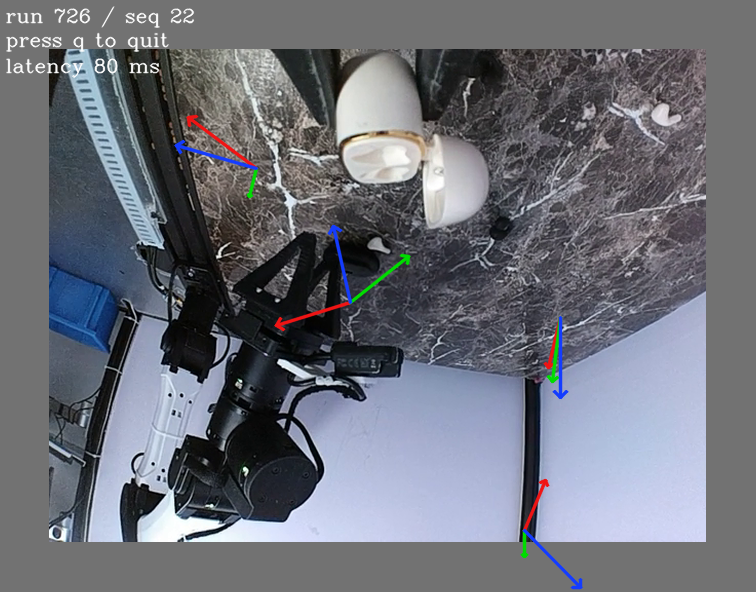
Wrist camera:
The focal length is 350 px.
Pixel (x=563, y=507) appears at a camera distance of 60.8 cm.
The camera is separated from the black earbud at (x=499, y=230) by 34.1 cm.
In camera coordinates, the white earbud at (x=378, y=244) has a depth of 38.6 cm.
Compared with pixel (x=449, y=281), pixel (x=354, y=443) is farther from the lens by 25.6 cm.
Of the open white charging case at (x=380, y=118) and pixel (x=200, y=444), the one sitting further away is pixel (x=200, y=444).
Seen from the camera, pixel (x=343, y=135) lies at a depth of 7.6 cm.
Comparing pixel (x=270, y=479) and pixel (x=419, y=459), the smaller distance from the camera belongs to pixel (x=270, y=479).
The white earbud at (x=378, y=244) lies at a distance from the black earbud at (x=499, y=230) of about 13.2 cm.
